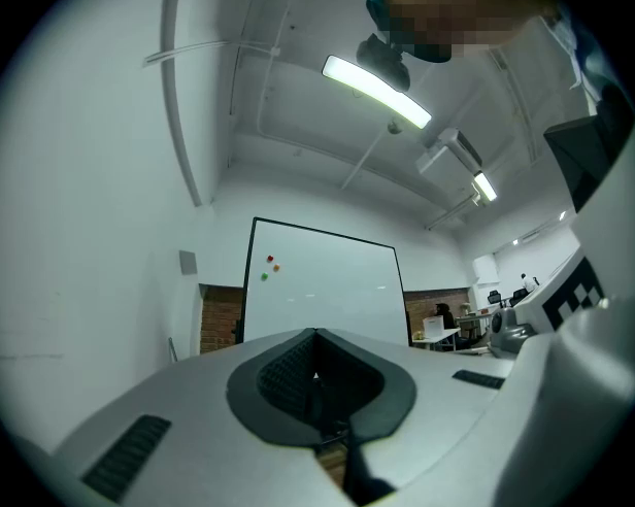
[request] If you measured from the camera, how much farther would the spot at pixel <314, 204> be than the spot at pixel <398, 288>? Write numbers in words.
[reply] eighty-three centimetres
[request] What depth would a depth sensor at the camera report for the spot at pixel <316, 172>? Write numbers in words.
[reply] two hundred eleven centimetres
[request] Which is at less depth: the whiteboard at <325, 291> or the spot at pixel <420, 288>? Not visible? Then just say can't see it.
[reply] the whiteboard at <325, 291>
